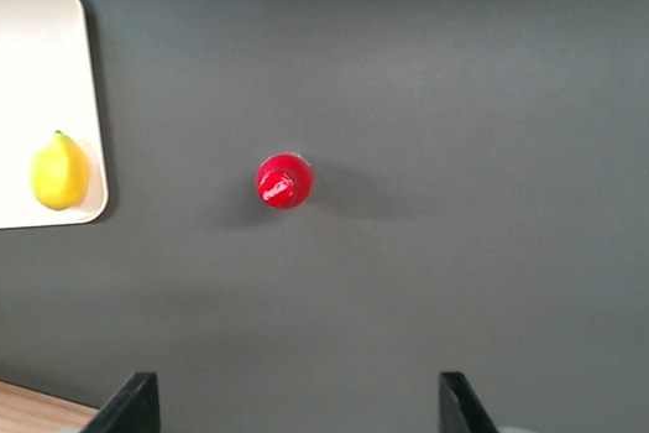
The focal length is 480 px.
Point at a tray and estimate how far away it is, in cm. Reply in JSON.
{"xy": [5, 48], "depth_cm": 52.5}
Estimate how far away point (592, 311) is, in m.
0.567
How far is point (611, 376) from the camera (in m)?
0.579
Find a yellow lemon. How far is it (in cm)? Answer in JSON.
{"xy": [61, 166], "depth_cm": 50.2}
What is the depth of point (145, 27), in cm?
52.3
